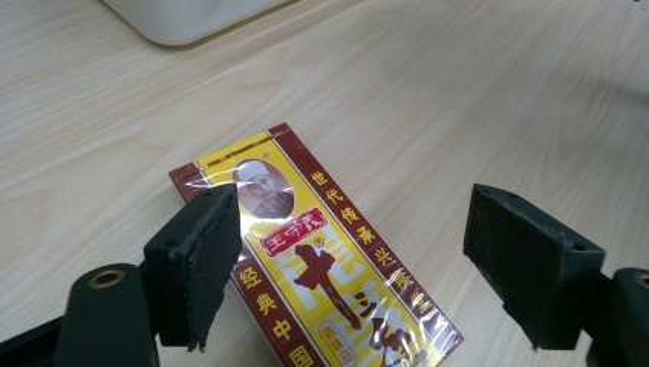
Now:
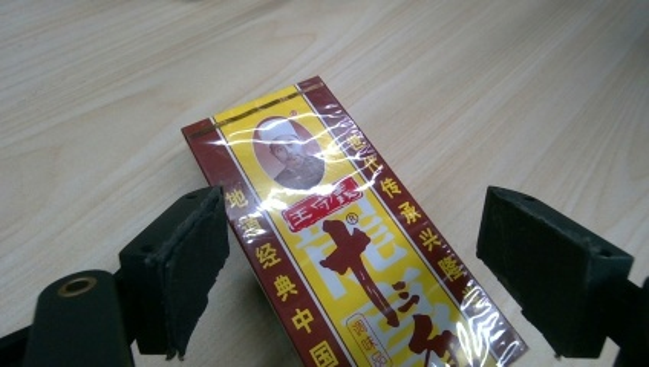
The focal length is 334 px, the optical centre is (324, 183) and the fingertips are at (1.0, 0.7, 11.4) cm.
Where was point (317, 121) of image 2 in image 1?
[286, 161]
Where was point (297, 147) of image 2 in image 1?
[270, 184]
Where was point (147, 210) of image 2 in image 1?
[137, 245]
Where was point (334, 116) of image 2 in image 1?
[300, 157]
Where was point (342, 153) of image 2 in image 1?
[308, 188]
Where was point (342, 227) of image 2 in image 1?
[311, 250]
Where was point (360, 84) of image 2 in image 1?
[321, 126]
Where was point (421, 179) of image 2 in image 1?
[376, 206]
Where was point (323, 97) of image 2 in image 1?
[290, 140]
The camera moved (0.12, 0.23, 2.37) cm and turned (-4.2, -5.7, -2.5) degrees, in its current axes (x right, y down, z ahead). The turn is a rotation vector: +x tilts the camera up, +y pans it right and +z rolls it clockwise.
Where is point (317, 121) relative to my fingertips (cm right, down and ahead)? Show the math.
Match in image 1: (286, 161)
Lens distortion: small, but the shift is too small to rely on once the turn is undone
Estimated depth ~ 12.7 cm
Right of the camera = (x - centre x) * depth / focal length = (317 - 324) * 12.7 / 334 = -0.3 cm
Down from the camera = (y - centre y) * depth / focal length = (121 - 183) * 12.7 / 334 = -2.4 cm
From the fingertips = (right, down, depth) - fingertips = (-0.3, -2.4, 12.7) - (1.0, 0.7, 11.4) = (-1.3, -3.1, 1.3) cm
Between the fingers? no
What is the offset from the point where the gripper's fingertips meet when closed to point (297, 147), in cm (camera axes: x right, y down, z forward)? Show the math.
Match in image 1: (270, 184)
Lens distortion: small
With the camera's turn undone = (270, 184) rotated by (4.2, 5.7, 2.5) degrees = (304, 158)
Disparity in y = 158 - 147 = 11 px
Pixels from centre = 158 - 183 = -25 px
Depth = (focal length * move down - pixels from centre * move ahead) / disparity = (334 * 0.23 - (-25) * 2.37) / 11 = (76.82 - (-59.25)) / 11 = 136.07 / 11 = 12.4 cm
Right of the camera = (x - centre x) * depth / focal length = (297 - 324) * 12.4 / 334 = -1.0 cm
Down from the camera = (y - centre y) * depth / focal length = (147 - 183) * 12.4 / 334 = -1.3 cm
From the fingertips = (right, down, depth) - fingertips = (-1.0, -1.3, 12.4) - (1.0, 0.7, 11.4) = (-2.0, -2.0, 1.0) cm
Between the fingers? no
